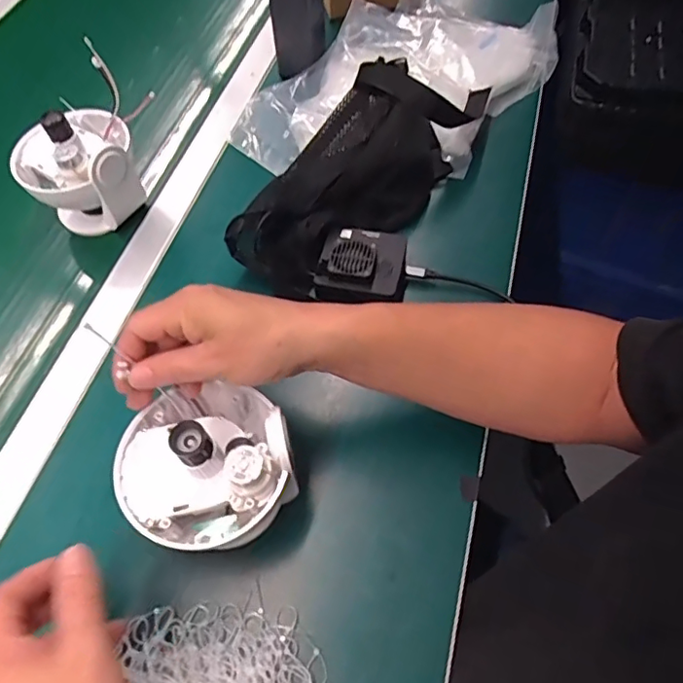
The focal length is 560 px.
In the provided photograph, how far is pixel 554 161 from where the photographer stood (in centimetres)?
80.9

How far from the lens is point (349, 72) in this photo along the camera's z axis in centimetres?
60.5

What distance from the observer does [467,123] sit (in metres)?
0.581

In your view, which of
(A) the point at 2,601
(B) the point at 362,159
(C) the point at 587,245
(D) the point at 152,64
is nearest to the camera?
(A) the point at 2,601

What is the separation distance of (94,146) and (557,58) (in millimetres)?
527

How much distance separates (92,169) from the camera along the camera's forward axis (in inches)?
20.11

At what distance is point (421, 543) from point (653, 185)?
2.259ft

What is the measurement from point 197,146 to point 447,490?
0.486 meters

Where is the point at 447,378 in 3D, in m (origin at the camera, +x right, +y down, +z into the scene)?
(0.071, 0.025, 0.377)

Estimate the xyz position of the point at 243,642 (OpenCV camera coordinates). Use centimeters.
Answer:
(-6.6, 20.4, 37.9)

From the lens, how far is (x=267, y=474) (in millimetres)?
355

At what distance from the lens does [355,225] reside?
0.536 meters

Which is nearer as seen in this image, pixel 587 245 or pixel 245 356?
pixel 245 356

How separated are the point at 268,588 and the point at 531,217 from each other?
77.8 centimetres

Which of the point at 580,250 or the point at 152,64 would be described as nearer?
the point at 152,64

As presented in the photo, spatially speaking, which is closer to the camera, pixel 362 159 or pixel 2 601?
pixel 2 601

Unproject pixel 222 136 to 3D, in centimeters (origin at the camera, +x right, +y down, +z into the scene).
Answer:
(-13.9, -23.8, 64.2)

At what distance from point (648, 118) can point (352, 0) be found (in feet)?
1.318

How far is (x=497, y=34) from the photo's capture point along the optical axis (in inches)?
25.53

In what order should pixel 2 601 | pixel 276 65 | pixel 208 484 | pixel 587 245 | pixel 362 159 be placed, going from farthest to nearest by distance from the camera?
pixel 587 245 → pixel 276 65 → pixel 362 159 → pixel 208 484 → pixel 2 601

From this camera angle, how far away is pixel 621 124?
73.4cm

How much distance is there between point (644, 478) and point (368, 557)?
201 mm

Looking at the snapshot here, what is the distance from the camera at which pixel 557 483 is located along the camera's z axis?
0.555 meters
